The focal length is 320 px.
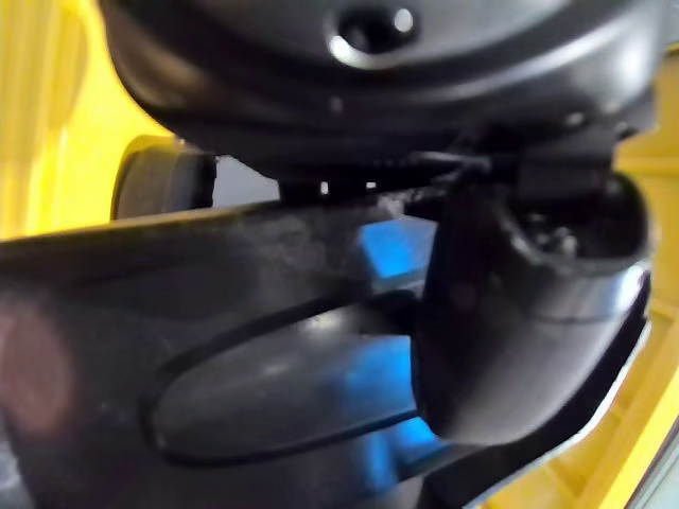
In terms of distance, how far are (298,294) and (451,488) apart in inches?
3.42

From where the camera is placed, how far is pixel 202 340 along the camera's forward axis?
7.2cm

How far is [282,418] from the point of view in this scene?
0.085m

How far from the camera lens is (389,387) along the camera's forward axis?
0.306 ft

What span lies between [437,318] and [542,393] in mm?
24

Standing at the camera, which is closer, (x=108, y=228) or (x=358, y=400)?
(x=108, y=228)

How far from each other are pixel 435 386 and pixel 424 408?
10 mm

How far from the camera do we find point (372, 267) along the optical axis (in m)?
0.082

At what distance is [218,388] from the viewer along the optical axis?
0.252ft

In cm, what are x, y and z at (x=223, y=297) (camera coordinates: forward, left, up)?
(7.1, 2.9, -0.6)

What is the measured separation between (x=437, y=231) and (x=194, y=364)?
0.062m

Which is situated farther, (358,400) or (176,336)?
(358,400)

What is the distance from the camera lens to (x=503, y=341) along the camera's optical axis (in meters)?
0.057

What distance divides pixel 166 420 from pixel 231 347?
0.023 m

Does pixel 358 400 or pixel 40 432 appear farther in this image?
pixel 358 400

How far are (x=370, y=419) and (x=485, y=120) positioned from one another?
3.25 inches

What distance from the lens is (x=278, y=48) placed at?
4.2 cm

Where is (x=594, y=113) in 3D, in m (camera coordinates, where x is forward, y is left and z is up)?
(0.049, -0.038, 0.025)

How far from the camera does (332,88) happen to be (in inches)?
1.76

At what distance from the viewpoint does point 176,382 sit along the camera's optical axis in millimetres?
73

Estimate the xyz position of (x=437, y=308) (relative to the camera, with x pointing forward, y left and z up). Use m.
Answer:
(0.065, -0.018, -0.008)
